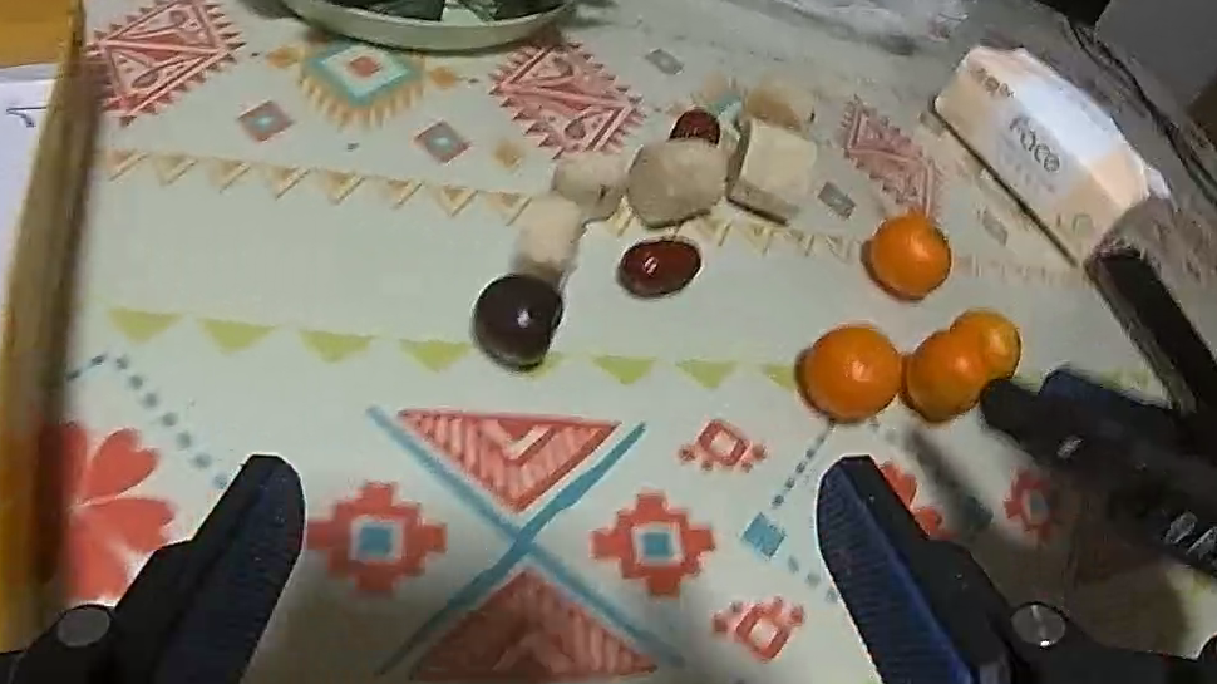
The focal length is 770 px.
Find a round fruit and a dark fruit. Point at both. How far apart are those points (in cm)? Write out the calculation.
Round fruit: pixel (851, 377), depth: about 23.9 cm
Dark fruit: pixel (516, 319), depth: about 22.1 cm
Difference in the image plane: about 11.0 cm
Depth difference = 23.9 - 22.1 = 1.8 cm
Total distance = sqrt(difference in the image plane^2 + depth difference^2) = sqrt(11.0^2 + 1.8^2) = 11.1 cm
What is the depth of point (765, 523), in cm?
21.8
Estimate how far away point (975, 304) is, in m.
0.322
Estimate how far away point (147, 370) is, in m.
0.196
